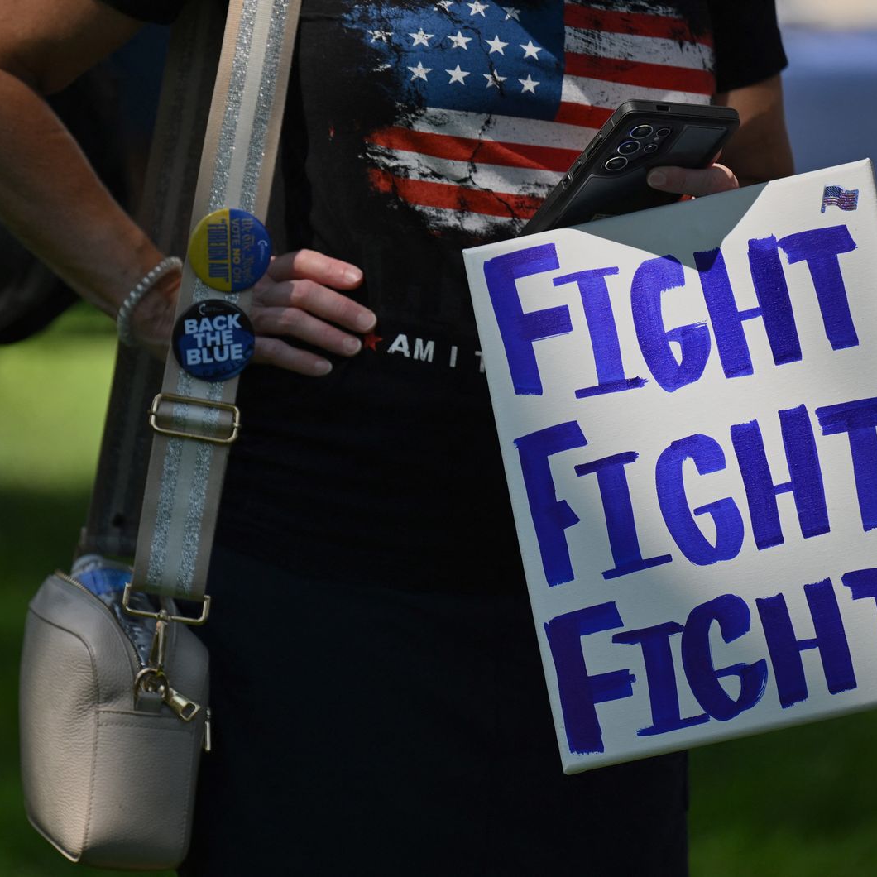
Question: Can I get the width of the blue pin badge at (229, 250)? Report lengths in feet. Answer in a sentence.
Answer: A gripper closing on the blue pin badge at (229, 250) needs an opening of about 0.2 feet.

Question: which is larger the black smartphone at (633, 158) or the beaded bracelet at (140, 295)
Answer in a sentence.
Answer: Taking the black smartphone at (633, 158) and the beaded bracelet at (140, 295) at their real sizes, the bigger is the black smartphone.

Question: Quick check: how far is the black smartphone at (633, 158) from the beige leather purse at (110, 730)? Report lengths in feet. Reply in plain English.
Answer: Straight-line distance, the black smartphone at (633, 158) to the beige leather purse at (110, 730): 1.7 feet.

Question: Find the distance between the beige leather purse at (110, 730) and the camera. Report lengths in feet. Answer in a sentence.
Answer: The beige leather purse at (110, 730) appears at a camera distance of 5.2 feet.

